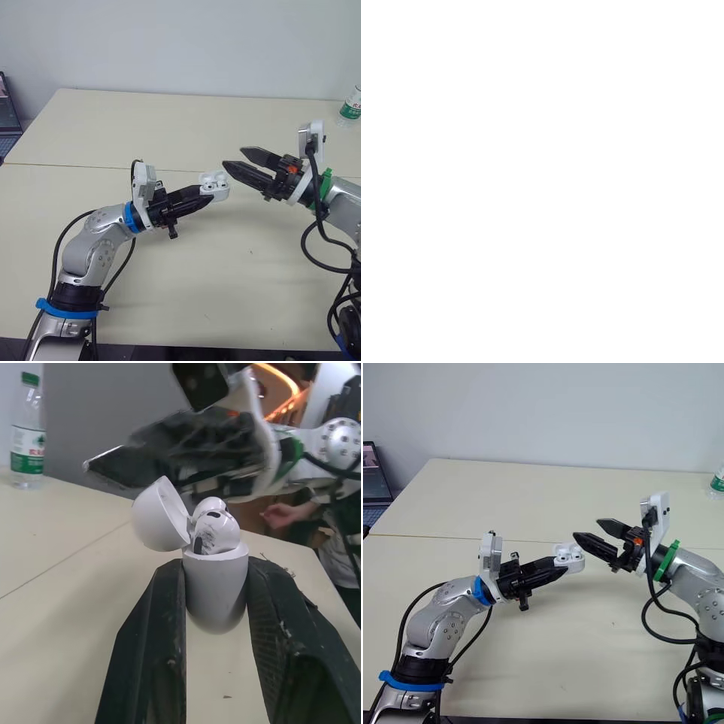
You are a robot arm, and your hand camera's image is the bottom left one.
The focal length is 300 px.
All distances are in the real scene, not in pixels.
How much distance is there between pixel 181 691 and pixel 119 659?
0.015 metres

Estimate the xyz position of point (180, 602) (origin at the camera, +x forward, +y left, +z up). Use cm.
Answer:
(7.2, 0.0, -1.4)

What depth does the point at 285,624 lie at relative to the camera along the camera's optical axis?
0.062 metres

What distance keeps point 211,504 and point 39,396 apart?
67.7cm

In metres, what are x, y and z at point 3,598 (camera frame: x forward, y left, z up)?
(0.299, 0.177, -0.056)

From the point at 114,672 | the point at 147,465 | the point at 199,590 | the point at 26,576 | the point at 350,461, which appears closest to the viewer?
the point at 114,672

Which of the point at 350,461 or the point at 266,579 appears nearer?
the point at 266,579

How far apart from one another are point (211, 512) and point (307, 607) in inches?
1.50

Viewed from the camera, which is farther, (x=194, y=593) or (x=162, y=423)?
(x=162, y=423)

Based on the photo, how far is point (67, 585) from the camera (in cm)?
34.1

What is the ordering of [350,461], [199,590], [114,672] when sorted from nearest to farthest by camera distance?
[114,672]
[199,590]
[350,461]

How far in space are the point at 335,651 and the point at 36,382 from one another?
724 millimetres

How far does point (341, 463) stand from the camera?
255 mm

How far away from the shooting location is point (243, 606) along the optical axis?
0.087 metres

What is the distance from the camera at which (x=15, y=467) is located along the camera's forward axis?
25.26 inches

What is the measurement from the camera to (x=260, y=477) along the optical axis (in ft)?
0.686

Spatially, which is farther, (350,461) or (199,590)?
(350,461)

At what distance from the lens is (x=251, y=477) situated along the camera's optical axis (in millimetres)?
209

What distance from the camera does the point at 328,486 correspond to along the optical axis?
0.273 meters

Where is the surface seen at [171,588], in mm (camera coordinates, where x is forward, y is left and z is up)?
(77, 2, -12)

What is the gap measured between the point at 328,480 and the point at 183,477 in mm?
153

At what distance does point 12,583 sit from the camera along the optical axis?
0.324 metres

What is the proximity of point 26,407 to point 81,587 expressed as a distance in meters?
0.476
